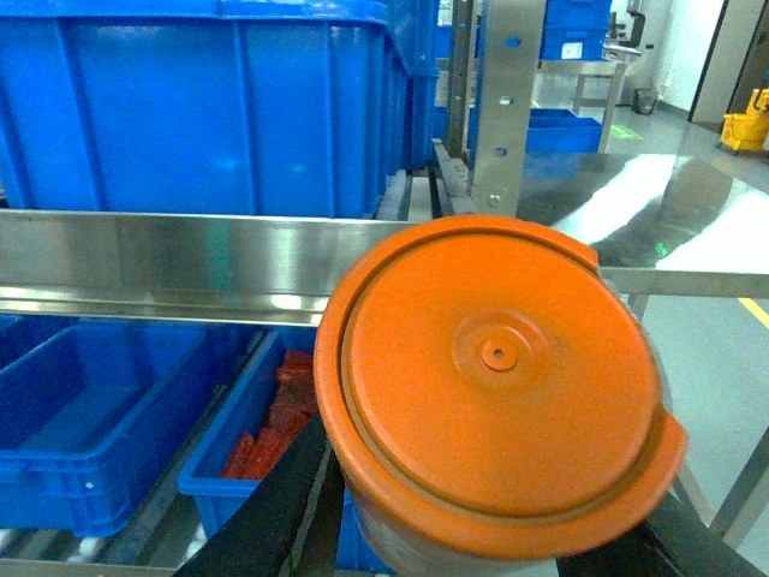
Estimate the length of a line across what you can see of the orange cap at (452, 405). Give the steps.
Actual size: about 4.3 cm
Endpoints: (334, 447), (644, 337)
Size in the image = sqrt((644 - 334)^2 + (447 - 337)^2) = 329 px
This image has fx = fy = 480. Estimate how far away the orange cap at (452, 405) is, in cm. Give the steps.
Distance = focal length * actual size / size in the image = 480 * 4.3 / 329 = 6.3 cm
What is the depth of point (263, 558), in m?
0.059
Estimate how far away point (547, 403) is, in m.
0.062
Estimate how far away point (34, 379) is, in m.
0.947
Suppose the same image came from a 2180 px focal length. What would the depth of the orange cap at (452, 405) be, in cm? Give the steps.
Distance = focal length * actual size / size in the image = 2180 * 4.3 / 329 = 28.5 cm
